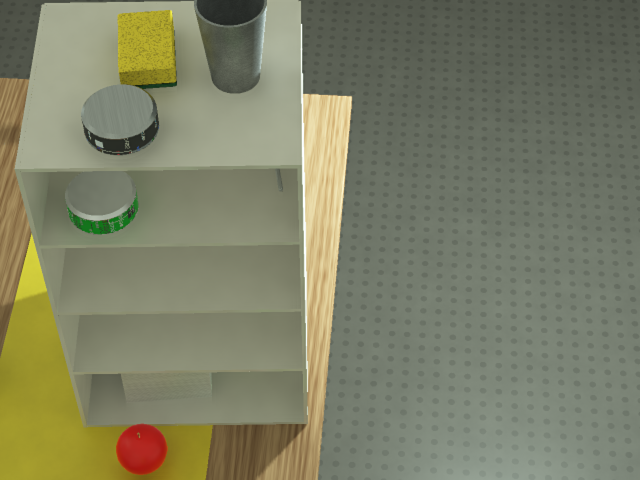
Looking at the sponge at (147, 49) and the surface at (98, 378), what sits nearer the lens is the sponge at (147, 49).
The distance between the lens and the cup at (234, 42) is 5 feet.
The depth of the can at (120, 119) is 5 feet.
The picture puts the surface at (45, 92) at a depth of 5 feet.
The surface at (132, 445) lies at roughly 6 feet from the camera.
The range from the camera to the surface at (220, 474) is 6 feet.
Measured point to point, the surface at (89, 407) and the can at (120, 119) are 2 feet apart.
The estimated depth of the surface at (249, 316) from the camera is 6 feet.
